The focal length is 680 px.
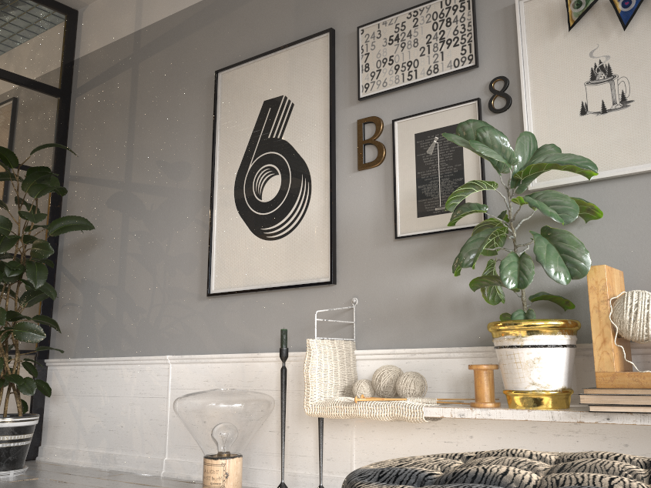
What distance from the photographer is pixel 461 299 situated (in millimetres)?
2648

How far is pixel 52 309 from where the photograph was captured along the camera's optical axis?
14.5 feet

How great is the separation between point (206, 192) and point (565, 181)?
196 centimetres

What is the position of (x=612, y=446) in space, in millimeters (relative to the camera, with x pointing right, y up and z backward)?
(944, -666, -2233)

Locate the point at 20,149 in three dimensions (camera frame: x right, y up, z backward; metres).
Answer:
(-1.93, 0.60, -4.38)

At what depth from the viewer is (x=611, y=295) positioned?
81.9 inches

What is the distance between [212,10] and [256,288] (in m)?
1.68

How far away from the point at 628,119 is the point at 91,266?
319cm

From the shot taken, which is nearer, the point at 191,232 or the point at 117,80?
the point at 191,232

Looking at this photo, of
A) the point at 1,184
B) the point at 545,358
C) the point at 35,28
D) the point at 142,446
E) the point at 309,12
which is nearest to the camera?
the point at 545,358

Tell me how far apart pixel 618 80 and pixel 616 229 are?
0.53m

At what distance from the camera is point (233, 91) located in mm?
3624

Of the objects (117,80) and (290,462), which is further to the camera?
(117,80)

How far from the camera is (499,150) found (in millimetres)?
2123

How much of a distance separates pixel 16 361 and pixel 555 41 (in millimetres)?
3198

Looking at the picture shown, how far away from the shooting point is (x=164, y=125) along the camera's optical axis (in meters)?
3.99

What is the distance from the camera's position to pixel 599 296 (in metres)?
2.07

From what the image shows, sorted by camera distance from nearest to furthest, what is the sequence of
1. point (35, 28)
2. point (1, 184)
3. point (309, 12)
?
point (309, 12) < point (1, 184) < point (35, 28)

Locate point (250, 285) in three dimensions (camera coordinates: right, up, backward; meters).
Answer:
(-0.36, -0.20, -3.34)

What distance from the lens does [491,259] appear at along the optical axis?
2.59 metres

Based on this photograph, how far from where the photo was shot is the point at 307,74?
10.8 feet

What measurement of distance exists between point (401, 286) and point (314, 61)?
1.22m
